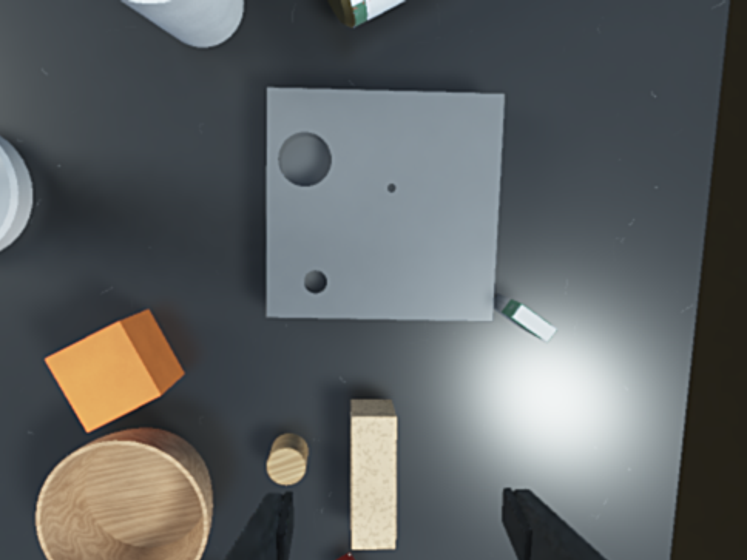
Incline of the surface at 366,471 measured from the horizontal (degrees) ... 0
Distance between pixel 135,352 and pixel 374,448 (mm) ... 163
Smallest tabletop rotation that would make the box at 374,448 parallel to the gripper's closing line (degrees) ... 89
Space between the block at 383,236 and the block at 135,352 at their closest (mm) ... 77
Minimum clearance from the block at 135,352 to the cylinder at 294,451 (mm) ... 81
